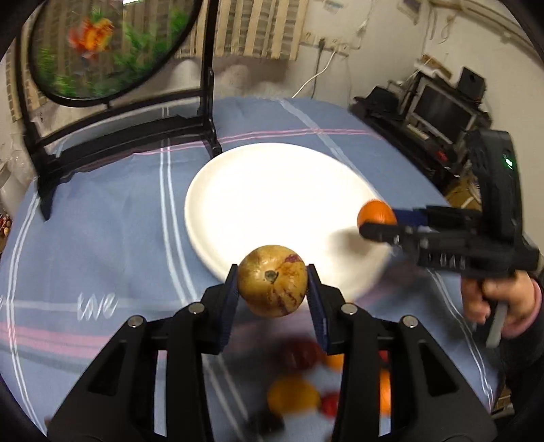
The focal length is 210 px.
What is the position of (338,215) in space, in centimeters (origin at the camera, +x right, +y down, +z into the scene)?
(9.2, 0.0, 27.9)

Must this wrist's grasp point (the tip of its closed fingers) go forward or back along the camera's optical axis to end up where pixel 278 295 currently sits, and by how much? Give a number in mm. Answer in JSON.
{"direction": "back", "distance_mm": 36}

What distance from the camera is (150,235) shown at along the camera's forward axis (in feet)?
0.701

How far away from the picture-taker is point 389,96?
90.5 cm

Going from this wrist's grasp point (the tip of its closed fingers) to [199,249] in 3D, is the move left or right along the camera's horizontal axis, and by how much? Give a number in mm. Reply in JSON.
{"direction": "left", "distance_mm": 67}

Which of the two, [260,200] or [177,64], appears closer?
[260,200]

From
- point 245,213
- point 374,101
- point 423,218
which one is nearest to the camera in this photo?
point 423,218

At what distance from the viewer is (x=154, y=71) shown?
21.8 cm

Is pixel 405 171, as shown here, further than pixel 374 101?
No

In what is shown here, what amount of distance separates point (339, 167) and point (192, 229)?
23.9 centimetres

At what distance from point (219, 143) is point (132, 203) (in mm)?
171

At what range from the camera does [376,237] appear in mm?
165

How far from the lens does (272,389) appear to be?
0.125 metres

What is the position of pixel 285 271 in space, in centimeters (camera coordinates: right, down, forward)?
(0.7, 2.7, 10.0)

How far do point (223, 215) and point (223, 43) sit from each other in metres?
0.806

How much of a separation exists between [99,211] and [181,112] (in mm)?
314

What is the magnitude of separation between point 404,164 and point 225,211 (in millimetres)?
433

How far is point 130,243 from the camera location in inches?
7.96

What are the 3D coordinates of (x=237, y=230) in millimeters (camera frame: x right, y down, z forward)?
(-39, 16, 239)

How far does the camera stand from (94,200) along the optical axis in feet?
0.747

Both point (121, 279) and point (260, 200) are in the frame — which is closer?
point (121, 279)

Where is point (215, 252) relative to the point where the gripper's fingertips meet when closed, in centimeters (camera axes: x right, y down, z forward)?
(-5.6, 0.2, 7.2)

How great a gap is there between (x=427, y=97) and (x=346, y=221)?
142.8cm

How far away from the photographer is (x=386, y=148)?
0.453m

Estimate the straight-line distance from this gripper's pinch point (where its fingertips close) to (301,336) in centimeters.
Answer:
9.6

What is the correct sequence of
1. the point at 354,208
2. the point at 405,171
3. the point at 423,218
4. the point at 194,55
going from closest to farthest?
the point at 423,218 → the point at 354,208 → the point at 405,171 → the point at 194,55

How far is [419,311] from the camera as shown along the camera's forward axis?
199mm
